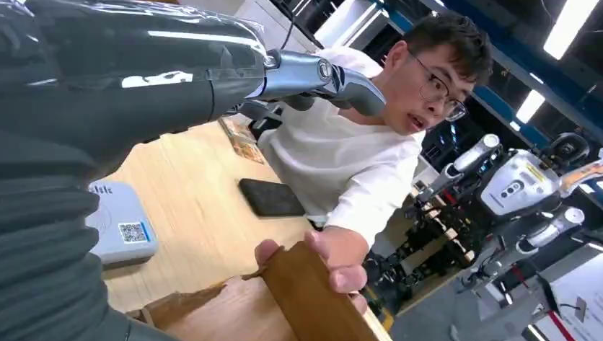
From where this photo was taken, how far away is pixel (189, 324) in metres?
0.22
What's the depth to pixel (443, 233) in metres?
2.02
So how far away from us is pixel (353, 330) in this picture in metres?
0.24
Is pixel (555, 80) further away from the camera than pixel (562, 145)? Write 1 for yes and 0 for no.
1
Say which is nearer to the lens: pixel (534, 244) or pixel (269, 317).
pixel (269, 317)
